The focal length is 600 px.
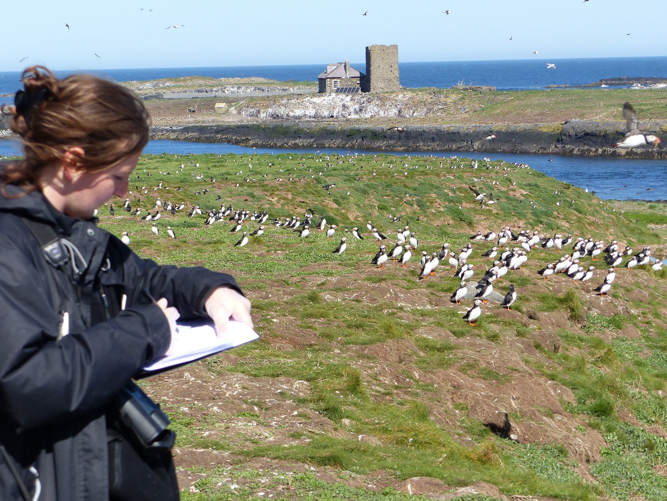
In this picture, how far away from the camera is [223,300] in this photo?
277 centimetres

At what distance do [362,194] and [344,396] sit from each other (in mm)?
28043

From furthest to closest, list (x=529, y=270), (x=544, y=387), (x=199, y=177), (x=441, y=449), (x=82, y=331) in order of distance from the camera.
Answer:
(x=199, y=177) → (x=529, y=270) → (x=544, y=387) → (x=441, y=449) → (x=82, y=331)

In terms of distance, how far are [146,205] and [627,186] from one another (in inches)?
1864

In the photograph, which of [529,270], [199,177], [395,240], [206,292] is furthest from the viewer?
[199,177]

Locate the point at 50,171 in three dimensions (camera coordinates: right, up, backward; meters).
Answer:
(-1.11, 0.31, -2.37)

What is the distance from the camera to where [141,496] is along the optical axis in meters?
2.56

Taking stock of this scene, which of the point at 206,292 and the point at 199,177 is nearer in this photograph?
the point at 206,292

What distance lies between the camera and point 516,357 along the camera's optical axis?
1439cm

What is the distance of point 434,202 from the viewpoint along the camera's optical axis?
38875 mm

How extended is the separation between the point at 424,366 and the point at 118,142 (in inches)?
447

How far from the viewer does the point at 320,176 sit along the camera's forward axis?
137 ft

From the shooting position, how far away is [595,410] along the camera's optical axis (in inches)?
540

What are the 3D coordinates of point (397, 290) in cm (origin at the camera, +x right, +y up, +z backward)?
(188, -118, -1778)

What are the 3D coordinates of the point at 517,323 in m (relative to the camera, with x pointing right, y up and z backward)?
(5.26, -2.08, -17.23)

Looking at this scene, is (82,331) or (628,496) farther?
(628,496)

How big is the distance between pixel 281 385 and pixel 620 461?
23.1 feet

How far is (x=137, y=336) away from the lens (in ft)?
7.65

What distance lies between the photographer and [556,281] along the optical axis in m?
21.9

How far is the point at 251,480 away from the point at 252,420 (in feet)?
6.88

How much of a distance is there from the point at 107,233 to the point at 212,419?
21.9 feet

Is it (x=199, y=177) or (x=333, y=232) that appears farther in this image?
(x=199, y=177)

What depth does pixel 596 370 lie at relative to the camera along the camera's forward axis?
52.5ft
